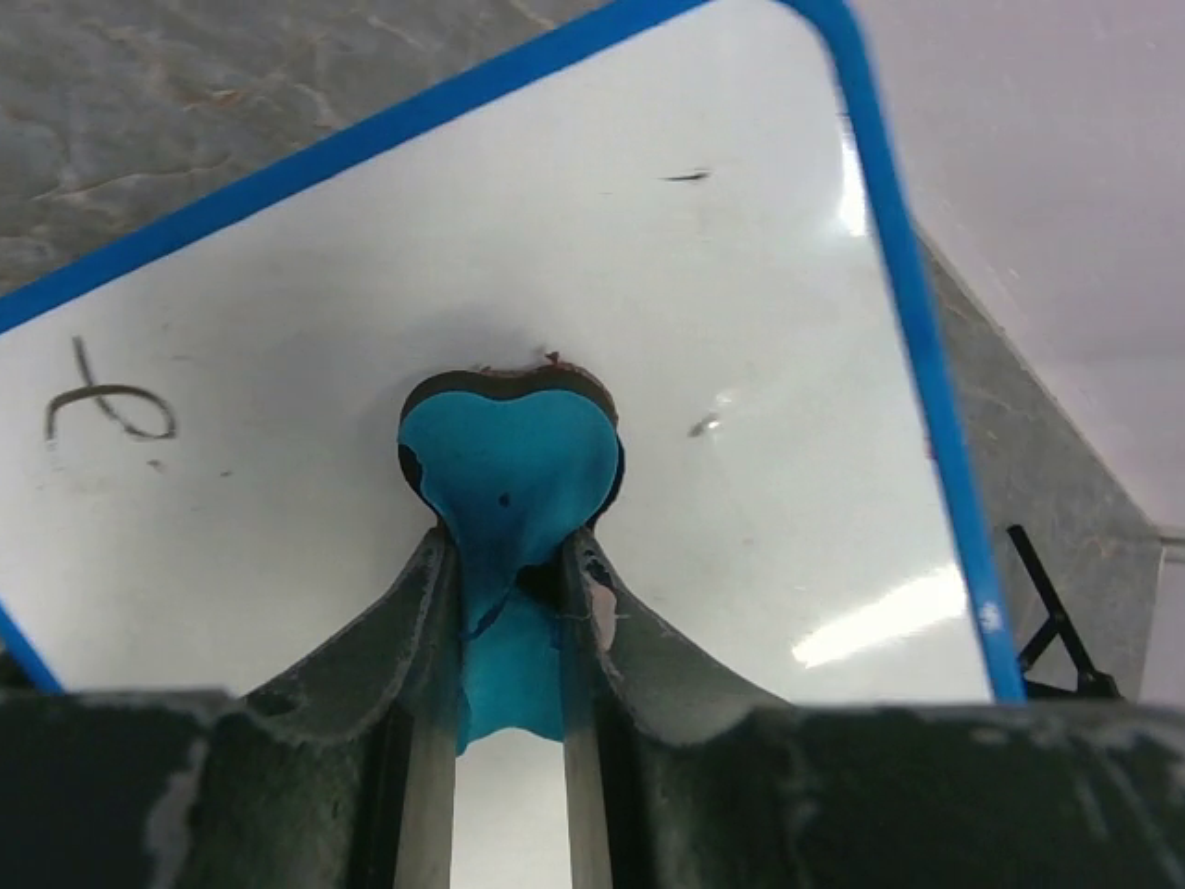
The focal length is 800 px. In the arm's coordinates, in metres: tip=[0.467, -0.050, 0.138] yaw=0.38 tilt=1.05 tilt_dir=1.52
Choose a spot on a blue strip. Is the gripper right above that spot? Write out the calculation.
Blue strip: pixel (173, 230)
Going straight down, the gripper lands at: (511, 547)
Gap right in the picture ≈ -0.053 m
Gap up in the picture ≈ 0.058 m
Picture right, in the arm's axes = (cos(yaw), sin(yaw)) = (cos(0.38), sin(0.38)) = (0.929, 0.371)
Picture up, in the arm's axes = (-sin(yaw), cos(yaw)) = (-0.371, 0.929)
Move = gap right · picture right + gap up · picture up = -0.053 · (0.929, 0.371) + 0.058 · (-0.371, 0.929) = (-0.071, 0.034) m
Goal = tip + move = (0.467, -0.050) + (-0.071, 0.034) = (0.396, -0.016) m
Length of the move = √((-0.071)² + 0.034²) = 0.079 m
Lined up (within 0.02 m)? 0.079 ≥ 0.02, so no
